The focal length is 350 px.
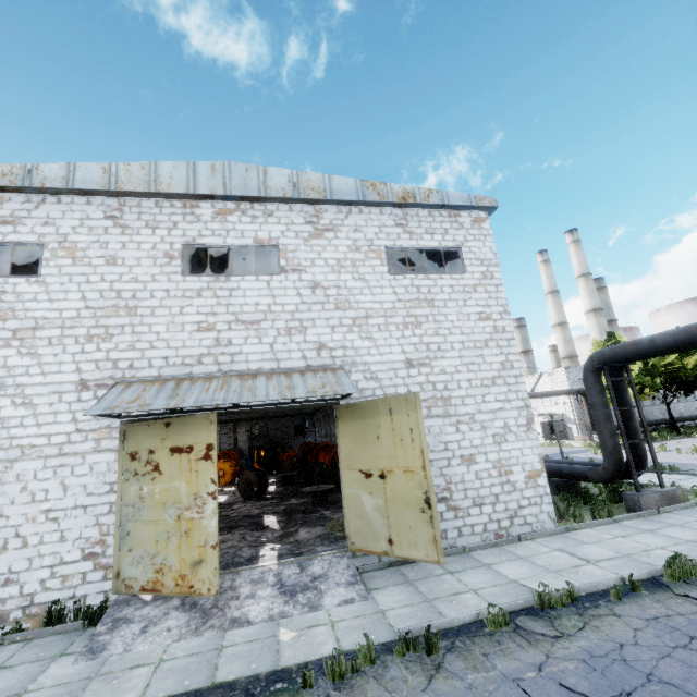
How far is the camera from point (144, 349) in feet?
31.3

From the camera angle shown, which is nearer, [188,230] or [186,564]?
[186,564]

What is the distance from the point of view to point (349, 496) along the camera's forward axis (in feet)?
31.0

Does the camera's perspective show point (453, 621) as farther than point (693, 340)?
No

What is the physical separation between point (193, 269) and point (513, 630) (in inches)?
610

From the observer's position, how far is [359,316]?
11.1 metres

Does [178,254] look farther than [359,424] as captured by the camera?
Yes

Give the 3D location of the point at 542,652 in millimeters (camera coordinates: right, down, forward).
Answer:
(2898, 4538, 5195)

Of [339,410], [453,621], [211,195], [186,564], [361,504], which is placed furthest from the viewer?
[211,195]

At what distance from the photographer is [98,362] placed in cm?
923

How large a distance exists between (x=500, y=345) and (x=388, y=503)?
654 cm

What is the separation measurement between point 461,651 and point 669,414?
39.0 m

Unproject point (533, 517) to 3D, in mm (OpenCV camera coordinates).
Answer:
(5587, 5125, 10547)

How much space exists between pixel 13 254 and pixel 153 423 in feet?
30.5

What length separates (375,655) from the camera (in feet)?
17.4

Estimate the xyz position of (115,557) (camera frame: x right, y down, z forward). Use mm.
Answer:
(-5510, 4942, 8258)

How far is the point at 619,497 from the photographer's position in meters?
12.5

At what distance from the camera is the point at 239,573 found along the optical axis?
8.61m

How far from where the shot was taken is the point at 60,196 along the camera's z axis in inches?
398

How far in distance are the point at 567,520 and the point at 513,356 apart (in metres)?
5.44

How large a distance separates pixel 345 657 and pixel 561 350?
68.4m

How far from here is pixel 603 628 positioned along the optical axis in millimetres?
5598

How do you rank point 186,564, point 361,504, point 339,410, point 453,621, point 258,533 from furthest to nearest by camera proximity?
1. point 258,533
2. point 339,410
3. point 361,504
4. point 186,564
5. point 453,621
